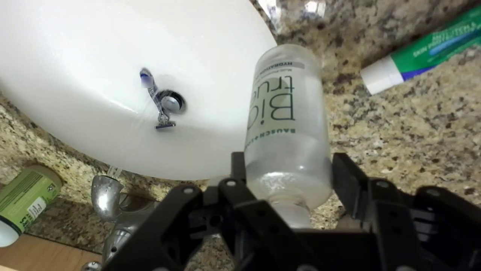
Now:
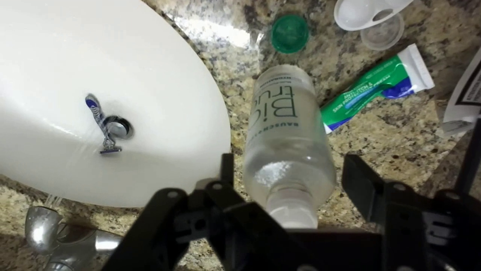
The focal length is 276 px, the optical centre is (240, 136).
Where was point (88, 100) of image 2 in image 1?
[142, 74]
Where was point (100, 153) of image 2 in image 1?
[155, 128]
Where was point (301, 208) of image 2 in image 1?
moved
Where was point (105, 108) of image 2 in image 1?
[158, 82]
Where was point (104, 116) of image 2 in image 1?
[157, 89]
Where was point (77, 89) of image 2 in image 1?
[131, 63]
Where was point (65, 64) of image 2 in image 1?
[120, 38]
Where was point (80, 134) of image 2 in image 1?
[136, 110]
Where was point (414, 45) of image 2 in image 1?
out of view
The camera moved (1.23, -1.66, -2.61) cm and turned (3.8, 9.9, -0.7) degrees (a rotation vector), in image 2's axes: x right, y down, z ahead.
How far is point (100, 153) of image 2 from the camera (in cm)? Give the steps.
In image 1: (155, 128)
Lens distortion: small
With the camera's turn undone = (155, 128) rotated by (-3.8, -9.9, 0.7) degrees = (99, 145)
Parallax in y = 145 - 153 = -8 px, too small to triangulate
Depth by eye ≈ 53.4 cm
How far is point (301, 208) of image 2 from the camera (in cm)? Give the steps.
In image 1: it moved, so can't triangulate
Depth by eye ≈ 14.3 cm
